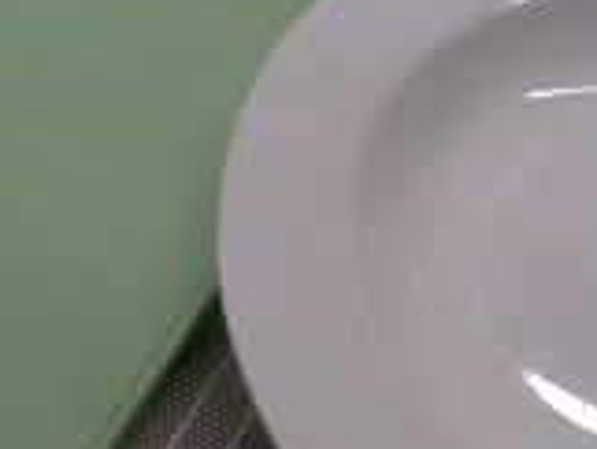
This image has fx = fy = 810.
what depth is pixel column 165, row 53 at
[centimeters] 25.3 cm
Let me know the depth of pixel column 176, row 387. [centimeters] 19.7 cm
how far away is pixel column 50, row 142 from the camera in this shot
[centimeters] 23.8 cm
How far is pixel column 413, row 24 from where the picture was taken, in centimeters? 21.6 cm
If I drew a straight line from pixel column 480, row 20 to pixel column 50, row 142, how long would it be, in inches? 5.0 in
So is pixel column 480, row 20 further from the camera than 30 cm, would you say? no
